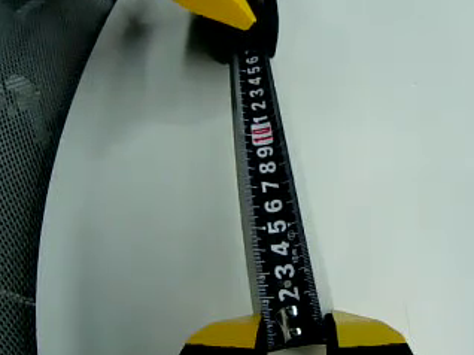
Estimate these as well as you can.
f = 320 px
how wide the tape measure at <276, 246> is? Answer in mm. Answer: Approximately 25 mm.
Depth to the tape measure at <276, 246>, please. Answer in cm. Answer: The camera is 12.9 cm from the tape measure at <276, 246>.
